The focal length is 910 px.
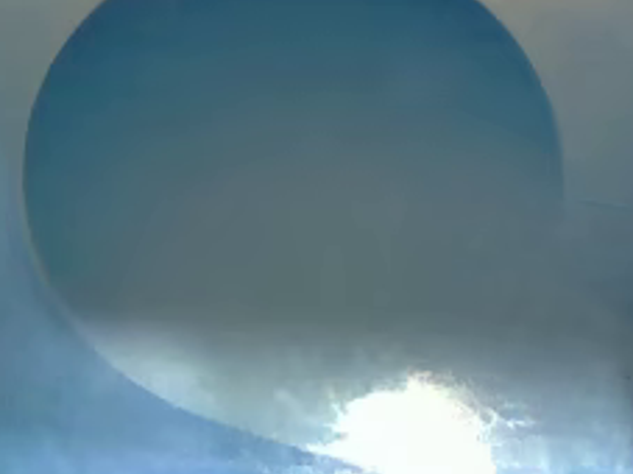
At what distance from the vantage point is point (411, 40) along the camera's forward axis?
0.240ft

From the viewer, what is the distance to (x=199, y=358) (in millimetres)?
85

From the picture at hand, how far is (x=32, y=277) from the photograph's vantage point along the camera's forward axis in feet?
0.27

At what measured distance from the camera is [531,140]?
7.7 cm

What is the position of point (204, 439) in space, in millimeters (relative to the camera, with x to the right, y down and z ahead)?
(-11, 19, 89)

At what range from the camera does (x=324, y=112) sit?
0.07 meters

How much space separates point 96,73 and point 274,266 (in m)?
0.02

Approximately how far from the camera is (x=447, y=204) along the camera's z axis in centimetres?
7.9

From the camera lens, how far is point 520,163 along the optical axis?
0.256 ft

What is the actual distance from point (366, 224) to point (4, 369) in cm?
3.7

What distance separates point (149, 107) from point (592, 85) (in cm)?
3.7

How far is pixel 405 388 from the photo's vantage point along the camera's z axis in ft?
0.29

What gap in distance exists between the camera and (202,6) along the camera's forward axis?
0.233 feet

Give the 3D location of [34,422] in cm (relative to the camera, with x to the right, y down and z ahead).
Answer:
(-2.7, 1.8, 8.8)

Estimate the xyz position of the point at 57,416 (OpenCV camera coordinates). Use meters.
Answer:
(-0.025, 0.017, 0.088)
